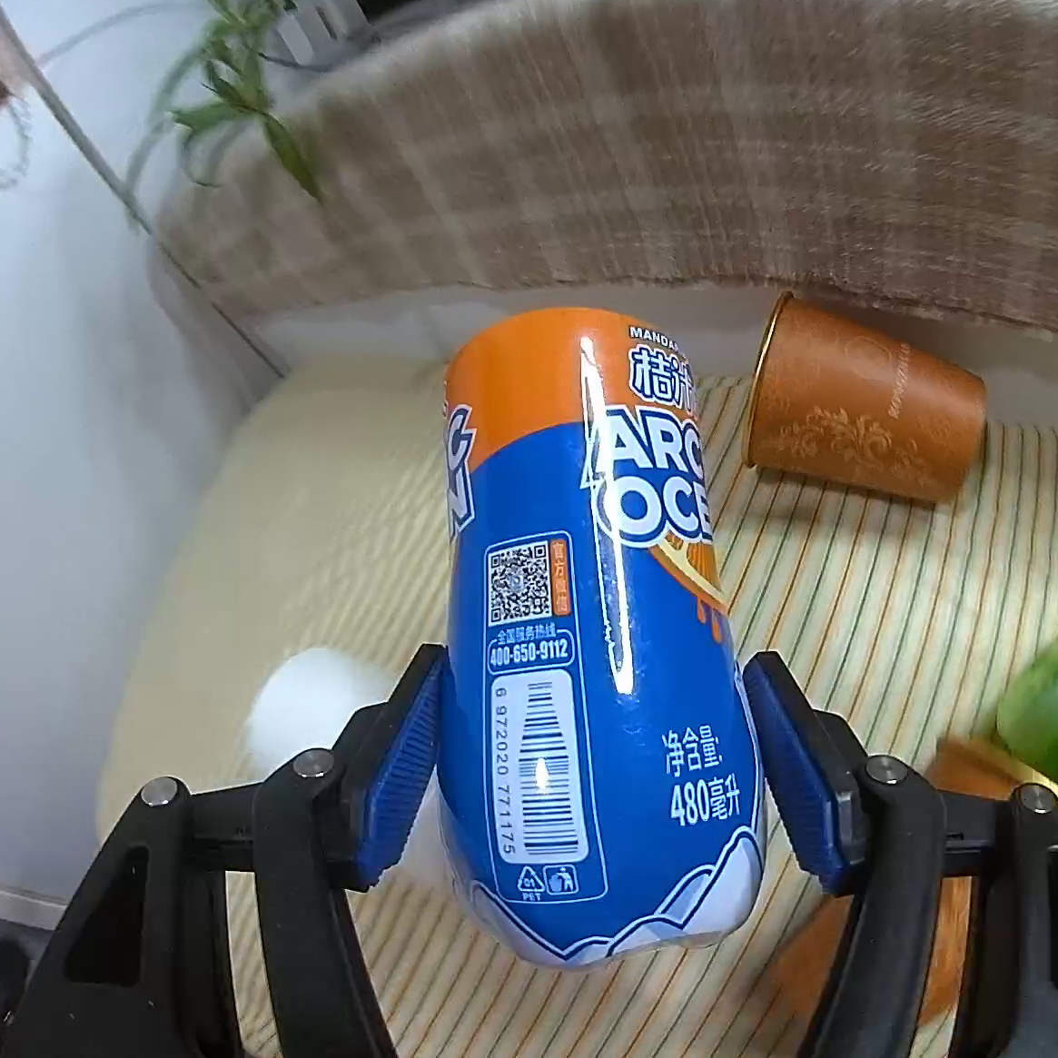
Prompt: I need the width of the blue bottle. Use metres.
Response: 0.049

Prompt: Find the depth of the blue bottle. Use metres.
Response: 0.085

